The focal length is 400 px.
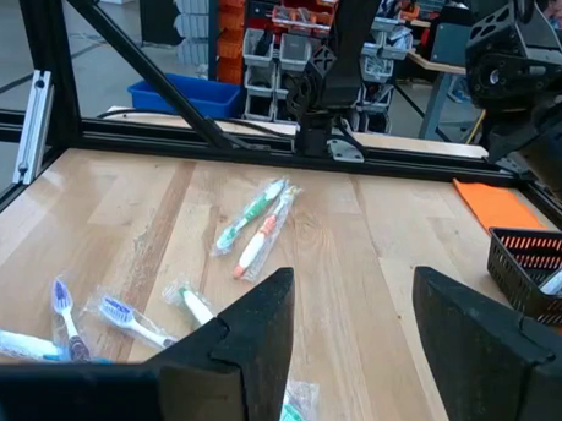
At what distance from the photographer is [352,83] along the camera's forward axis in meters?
0.548

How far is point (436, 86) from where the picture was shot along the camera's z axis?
2296 millimetres

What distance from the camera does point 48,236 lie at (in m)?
0.426

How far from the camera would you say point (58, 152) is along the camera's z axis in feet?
1.901

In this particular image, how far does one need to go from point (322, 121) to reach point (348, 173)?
0.092 meters

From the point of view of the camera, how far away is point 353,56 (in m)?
0.521

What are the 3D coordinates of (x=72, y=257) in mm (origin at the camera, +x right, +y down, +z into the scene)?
(-203, 46, 403)

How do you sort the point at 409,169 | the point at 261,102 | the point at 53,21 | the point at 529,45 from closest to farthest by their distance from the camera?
the point at 529,45 < the point at 53,21 < the point at 409,169 < the point at 261,102

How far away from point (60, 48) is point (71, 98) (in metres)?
0.065

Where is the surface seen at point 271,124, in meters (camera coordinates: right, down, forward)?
(-0.016, -0.161, 0.743)

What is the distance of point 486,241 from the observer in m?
0.499

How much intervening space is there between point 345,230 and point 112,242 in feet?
0.871

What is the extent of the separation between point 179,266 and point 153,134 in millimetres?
294

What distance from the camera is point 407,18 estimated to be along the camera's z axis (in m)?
1.933

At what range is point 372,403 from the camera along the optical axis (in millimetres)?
296

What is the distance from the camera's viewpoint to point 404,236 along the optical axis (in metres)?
0.490

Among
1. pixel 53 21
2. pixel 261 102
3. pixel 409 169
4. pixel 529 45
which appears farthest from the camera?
pixel 261 102

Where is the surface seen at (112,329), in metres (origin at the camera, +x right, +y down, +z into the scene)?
(-0.138, 0.099, 0.336)

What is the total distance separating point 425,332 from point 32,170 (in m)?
0.543

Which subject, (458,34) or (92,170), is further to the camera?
(458,34)

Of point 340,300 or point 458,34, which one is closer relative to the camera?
point 340,300

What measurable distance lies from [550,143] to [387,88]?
6.311 feet

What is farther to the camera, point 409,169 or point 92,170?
point 409,169
